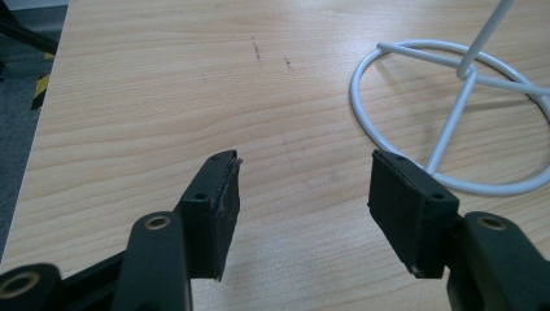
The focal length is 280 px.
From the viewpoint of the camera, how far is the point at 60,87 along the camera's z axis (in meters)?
0.194

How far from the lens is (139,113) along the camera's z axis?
0.599 ft

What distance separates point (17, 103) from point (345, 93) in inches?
51.57

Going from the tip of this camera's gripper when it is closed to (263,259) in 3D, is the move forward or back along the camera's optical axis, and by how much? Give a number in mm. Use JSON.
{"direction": "forward", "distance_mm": 20}

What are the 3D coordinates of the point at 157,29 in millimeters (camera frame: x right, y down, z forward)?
(-98, -106, 234)

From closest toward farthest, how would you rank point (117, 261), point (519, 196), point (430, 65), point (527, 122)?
point (117, 261)
point (519, 196)
point (527, 122)
point (430, 65)

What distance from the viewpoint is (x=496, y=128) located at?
7.17 inches

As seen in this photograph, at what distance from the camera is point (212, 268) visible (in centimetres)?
7.4

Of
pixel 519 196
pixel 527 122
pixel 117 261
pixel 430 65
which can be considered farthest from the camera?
pixel 430 65

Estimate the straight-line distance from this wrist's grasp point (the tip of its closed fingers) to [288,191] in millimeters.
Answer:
42

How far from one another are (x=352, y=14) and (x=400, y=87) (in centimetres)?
9.6

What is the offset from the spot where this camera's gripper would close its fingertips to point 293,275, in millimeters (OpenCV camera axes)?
(-1, 48, 16)

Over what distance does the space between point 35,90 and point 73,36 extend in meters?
1.144

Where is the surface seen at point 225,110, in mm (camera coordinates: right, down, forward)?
(-33, -30, 185)

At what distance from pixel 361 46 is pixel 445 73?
6.7cm

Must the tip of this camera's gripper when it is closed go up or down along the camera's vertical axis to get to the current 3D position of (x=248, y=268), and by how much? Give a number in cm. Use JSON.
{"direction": "down", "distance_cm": 4.5}

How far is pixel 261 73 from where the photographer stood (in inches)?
8.12

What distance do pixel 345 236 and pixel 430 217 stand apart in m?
0.074

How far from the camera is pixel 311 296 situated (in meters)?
0.125

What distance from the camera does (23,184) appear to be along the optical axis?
0.152 metres

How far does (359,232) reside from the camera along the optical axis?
5.58 inches

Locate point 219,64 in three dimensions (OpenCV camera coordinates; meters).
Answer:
(-0.042, -0.069, 0.211)

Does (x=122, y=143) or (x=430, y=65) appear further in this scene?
(x=430, y=65)

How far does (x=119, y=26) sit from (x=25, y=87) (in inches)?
46.87

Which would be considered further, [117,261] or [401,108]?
[401,108]

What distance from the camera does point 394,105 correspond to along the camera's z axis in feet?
0.630
